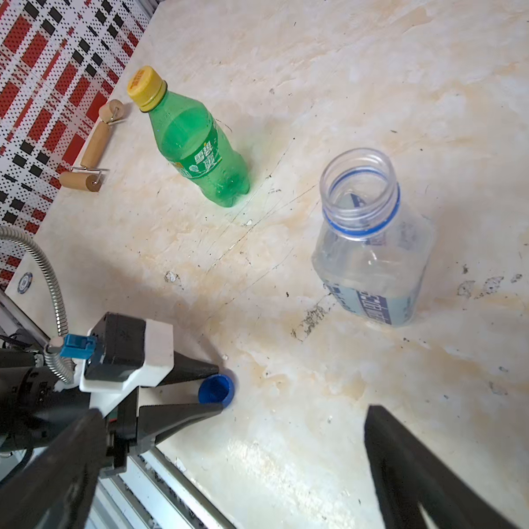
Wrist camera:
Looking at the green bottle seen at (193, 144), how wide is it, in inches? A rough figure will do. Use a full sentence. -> The breadth of the green bottle seen at (193, 144) is about 2 in.
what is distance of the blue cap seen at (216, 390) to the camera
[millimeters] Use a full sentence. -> The blue cap seen at (216, 390) appears at a camera distance of 287 mm.
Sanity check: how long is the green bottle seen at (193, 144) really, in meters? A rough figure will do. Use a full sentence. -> Taking its longest dimension, the green bottle seen at (193, 144) measures about 0.16 m.
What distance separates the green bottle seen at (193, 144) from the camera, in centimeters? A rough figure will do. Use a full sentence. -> In camera coordinates, the green bottle seen at (193, 144) has a depth of 28 cm.
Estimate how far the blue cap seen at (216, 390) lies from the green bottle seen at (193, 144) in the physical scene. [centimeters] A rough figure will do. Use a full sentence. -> The actual distance between the green bottle seen at (193, 144) and the blue cap seen at (216, 390) is close to 22 cm.
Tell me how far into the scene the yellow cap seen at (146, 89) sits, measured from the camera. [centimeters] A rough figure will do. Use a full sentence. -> From the viewpoint of this photo, the yellow cap seen at (146, 89) is 25 cm away.
